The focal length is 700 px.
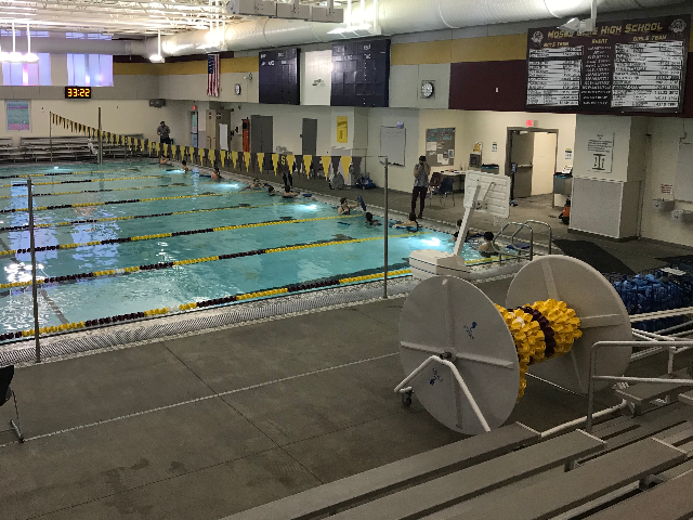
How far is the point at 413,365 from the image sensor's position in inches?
239

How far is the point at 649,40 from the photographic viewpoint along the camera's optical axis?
1228 cm

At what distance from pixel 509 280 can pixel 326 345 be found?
4.06 m

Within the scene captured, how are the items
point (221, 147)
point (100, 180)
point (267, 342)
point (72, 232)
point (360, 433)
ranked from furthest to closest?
1. point (221, 147)
2. point (100, 180)
3. point (72, 232)
4. point (267, 342)
5. point (360, 433)

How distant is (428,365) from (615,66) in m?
9.35

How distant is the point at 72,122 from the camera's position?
3145 cm

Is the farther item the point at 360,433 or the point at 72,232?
the point at 72,232

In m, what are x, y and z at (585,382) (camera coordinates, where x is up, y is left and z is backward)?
(-1.05, -2.04, -6.00)

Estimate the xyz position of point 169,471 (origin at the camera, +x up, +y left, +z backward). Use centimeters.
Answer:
(-154, 129, -510)

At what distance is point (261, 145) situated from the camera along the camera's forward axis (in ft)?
91.8

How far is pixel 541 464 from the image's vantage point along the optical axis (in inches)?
162

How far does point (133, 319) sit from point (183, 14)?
16.4m

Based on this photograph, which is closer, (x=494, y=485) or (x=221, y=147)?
(x=494, y=485)

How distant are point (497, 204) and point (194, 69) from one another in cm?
2380

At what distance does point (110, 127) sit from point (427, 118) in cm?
1886

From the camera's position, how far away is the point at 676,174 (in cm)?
1323

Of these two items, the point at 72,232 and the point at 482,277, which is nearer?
the point at 482,277

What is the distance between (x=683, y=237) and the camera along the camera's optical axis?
13375 millimetres

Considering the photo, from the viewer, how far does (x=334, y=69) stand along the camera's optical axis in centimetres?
2117

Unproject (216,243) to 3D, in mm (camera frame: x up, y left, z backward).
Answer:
(333, 2588, -13938)

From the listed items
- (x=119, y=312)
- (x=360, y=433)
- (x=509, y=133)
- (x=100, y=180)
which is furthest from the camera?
(x=100, y=180)

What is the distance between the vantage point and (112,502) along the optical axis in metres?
4.70

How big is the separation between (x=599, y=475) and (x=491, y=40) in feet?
44.7
